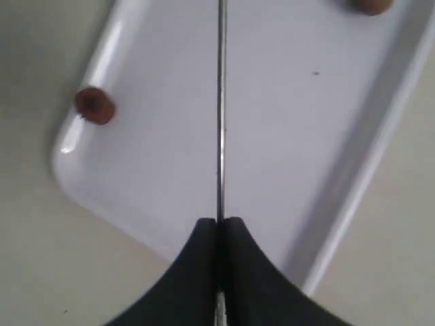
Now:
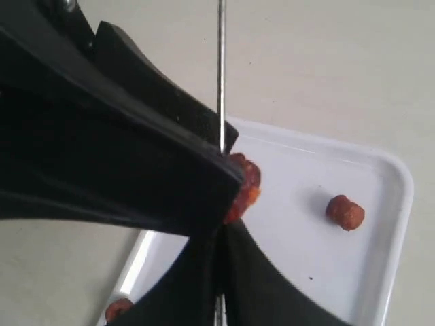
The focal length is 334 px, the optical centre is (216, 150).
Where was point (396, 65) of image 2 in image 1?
out of view
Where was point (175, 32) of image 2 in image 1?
out of view
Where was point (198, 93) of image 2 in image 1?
out of view
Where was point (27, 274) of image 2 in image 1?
out of view
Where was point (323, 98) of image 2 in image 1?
out of view
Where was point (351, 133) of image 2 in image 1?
out of view
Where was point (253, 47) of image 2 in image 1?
out of view
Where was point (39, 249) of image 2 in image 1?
out of view
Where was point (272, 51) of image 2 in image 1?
out of view
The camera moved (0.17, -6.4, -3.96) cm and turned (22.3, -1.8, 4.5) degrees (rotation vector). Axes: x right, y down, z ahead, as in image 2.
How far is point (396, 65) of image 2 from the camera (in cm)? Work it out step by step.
In image 1: out of view, so can't triangulate
Depth ~ 29.6 cm
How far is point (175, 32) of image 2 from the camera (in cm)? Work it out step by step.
In image 1: out of view, so can't triangulate
Depth ~ 39.6 cm
